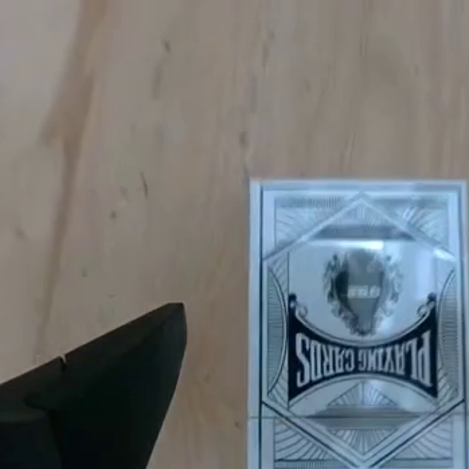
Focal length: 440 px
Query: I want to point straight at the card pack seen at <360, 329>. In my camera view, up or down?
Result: down
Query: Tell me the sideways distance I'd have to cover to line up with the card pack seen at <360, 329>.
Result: 0.3 in right
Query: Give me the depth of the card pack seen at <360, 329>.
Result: ~4.9 in
